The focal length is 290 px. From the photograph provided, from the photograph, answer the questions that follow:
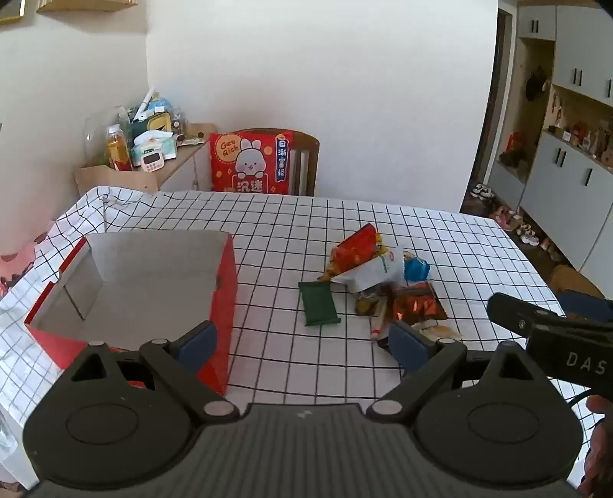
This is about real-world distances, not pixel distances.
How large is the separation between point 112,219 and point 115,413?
0.721 meters

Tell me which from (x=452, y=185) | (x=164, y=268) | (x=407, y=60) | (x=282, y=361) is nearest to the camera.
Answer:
(x=282, y=361)

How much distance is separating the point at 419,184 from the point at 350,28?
2.707ft

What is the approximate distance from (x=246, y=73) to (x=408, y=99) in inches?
28.27

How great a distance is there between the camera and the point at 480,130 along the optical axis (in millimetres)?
1123

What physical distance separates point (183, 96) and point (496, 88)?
2.980m

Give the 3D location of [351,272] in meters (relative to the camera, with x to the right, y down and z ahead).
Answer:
(0.076, 0.027, 0.443)

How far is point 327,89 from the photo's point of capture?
42.67 inches

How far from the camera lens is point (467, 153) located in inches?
47.53

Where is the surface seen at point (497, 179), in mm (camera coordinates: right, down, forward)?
(2076, -808, 2463)

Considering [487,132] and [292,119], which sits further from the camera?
[487,132]

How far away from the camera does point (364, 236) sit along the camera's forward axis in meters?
0.466

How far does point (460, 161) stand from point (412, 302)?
1.181 metres

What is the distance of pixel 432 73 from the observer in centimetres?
99.2

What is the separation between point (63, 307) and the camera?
0.320 metres

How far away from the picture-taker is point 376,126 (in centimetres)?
117.2

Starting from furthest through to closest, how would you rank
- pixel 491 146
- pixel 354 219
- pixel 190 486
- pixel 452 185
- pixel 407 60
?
pixel 491 146, pixel 452 185, pixel 407 60, pixel 354 219, pixel 190 486

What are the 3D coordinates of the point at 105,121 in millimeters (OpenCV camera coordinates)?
(-638, -430, 688)

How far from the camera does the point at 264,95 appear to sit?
1109 mm

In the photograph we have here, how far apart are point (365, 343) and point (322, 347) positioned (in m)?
0.063

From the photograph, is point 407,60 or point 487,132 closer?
point 407,60

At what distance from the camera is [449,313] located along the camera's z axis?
0.439 metres

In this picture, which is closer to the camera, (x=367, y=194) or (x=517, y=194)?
(x=367, y=194)
